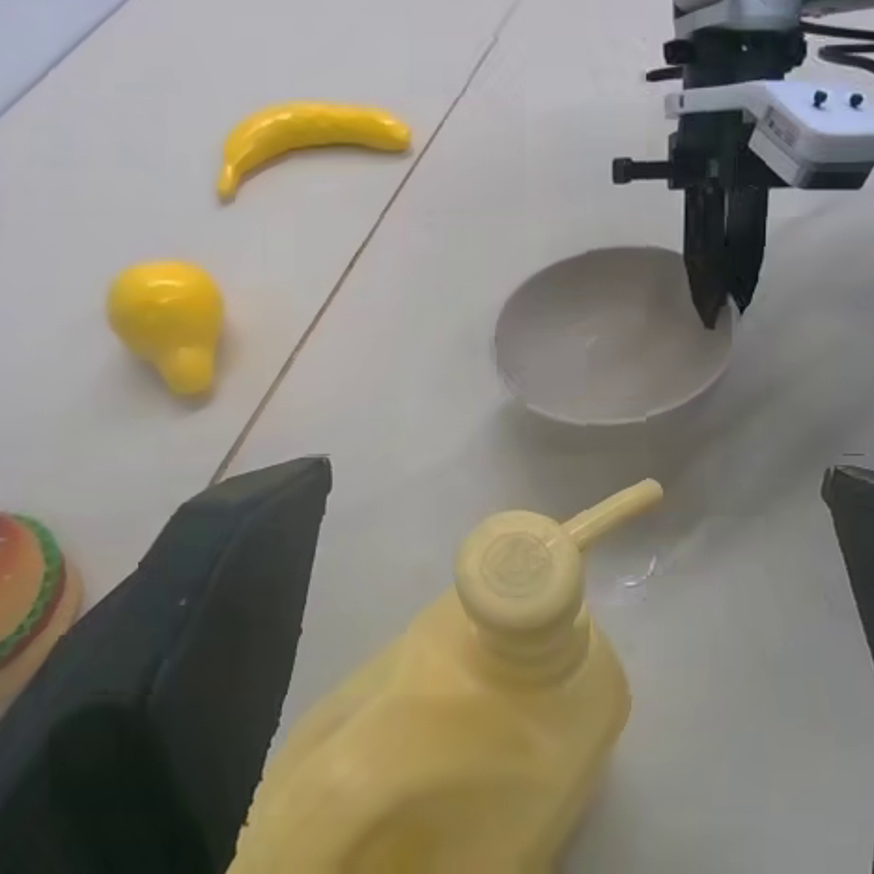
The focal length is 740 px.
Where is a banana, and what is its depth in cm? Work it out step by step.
Position in the image: (271, 131)
Endpoints: (224, 160), (388, 113)
Span in pixels = √((388 − 224)² + (160 − 113)²) = 171 px
Actual span ≈ 11.3 cm
Distance from the camera = focal length × actual span / span in pixels = 740 × 11.3 / 171 = 48.9 cm
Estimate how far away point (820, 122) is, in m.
0.24
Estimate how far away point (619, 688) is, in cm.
20.8
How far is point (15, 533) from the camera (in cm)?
30.5
